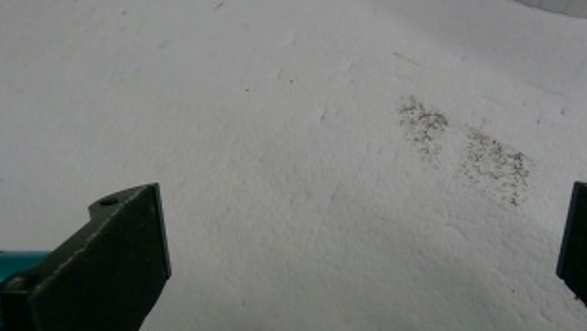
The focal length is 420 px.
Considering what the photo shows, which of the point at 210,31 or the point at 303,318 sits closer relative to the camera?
the point at 303,318

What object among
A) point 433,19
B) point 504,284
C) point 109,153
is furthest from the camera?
point 433,19

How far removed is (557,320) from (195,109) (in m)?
0.139

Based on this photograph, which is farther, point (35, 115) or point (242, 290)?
point (35, 115)

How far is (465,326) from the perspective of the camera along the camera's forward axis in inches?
4.38

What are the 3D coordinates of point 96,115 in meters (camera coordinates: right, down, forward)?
(-0.076, -0.019, 0.165)

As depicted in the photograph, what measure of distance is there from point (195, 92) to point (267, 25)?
4.5 cm

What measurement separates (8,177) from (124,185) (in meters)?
0.044

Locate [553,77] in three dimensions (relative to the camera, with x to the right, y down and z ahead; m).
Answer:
(0.100, -0.034, 0.154)

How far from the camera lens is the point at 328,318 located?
11.6 centimetres

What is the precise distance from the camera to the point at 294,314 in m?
0.118

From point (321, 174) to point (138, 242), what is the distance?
0.245 feet

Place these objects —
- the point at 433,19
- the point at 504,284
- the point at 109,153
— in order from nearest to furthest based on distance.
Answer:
the point at 504,284
the point at 109,153
the point at 433,19

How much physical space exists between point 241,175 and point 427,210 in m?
0.064

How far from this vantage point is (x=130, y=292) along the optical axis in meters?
0.075

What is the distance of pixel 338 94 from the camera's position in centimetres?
15.9

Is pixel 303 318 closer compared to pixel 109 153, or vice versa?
pixel 303 318

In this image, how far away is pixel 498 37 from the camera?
0.548 feet

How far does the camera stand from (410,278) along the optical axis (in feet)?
0.393

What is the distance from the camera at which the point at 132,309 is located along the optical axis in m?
0.075

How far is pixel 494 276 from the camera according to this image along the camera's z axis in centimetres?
11.8

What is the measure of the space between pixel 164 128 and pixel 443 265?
109 mm

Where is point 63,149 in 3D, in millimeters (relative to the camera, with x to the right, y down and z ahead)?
(-84, -6, 157)
